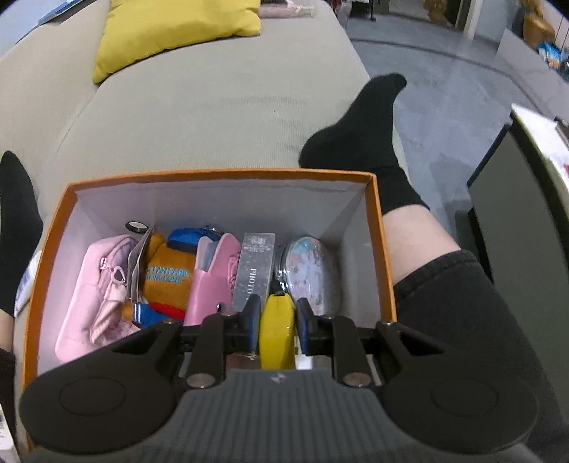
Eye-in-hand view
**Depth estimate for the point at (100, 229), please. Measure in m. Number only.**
0.192

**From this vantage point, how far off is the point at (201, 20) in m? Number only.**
0.410

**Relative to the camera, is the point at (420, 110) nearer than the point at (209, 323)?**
Nope.

